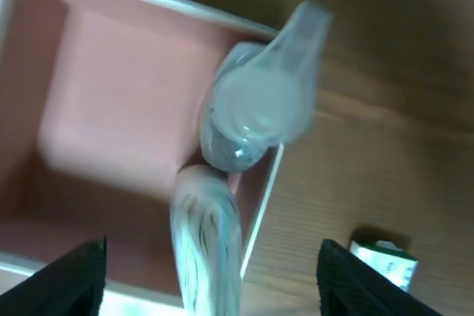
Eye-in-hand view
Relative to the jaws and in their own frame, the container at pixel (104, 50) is 10 centimetres to the left, 4 centimetres up and 22 centimetres forward.
